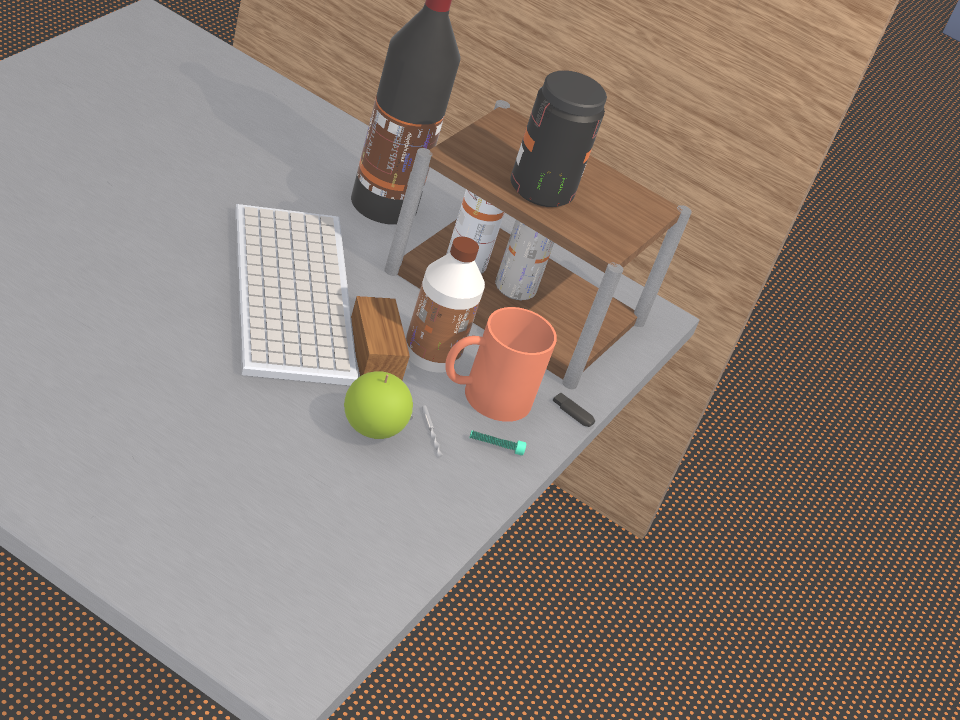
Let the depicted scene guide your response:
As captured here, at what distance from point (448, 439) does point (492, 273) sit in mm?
305

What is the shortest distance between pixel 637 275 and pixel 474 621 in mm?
576

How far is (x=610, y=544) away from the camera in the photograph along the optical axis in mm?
2644

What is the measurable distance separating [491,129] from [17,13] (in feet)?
5.778

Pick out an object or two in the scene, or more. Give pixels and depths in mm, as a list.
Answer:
- bottle (445, 306): 1819 mm

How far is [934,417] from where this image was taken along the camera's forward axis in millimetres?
3130

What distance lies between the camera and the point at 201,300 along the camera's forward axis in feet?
6.141

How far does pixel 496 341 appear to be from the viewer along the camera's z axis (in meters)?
1.788

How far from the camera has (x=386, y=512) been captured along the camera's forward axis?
1695 mm

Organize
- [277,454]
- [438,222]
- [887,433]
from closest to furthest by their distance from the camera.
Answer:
[277,454], [438,222], [887,433]

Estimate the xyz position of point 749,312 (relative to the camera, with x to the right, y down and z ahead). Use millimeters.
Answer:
(392, -69, 2361)

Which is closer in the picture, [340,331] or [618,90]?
[340,331]

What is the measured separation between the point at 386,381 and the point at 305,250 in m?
0.294

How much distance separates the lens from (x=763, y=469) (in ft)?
9.460

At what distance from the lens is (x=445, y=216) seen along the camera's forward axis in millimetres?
2121

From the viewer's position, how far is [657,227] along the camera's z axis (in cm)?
189.8

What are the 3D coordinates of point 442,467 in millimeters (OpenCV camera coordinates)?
(-41, 117, 1767)

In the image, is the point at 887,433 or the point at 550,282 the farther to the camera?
the point at 887,433
